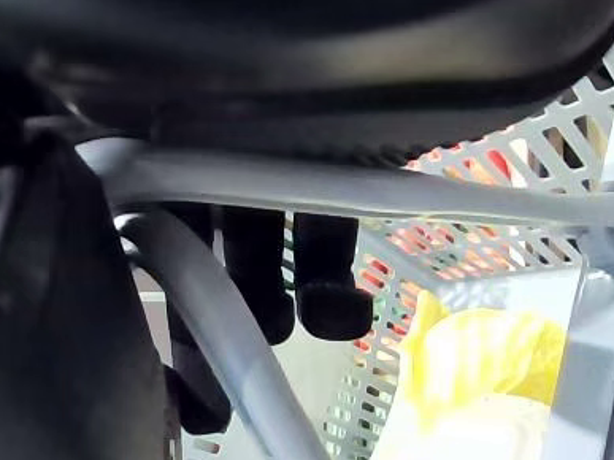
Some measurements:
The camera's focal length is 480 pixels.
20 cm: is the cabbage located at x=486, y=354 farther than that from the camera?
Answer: yes
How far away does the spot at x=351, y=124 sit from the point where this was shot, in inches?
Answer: 2.5 in
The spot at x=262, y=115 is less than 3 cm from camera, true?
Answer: no
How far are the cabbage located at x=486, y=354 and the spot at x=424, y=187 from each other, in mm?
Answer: 220 mm
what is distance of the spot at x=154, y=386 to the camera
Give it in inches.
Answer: 3.1 in
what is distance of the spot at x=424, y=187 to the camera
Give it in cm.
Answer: 9.1 cm
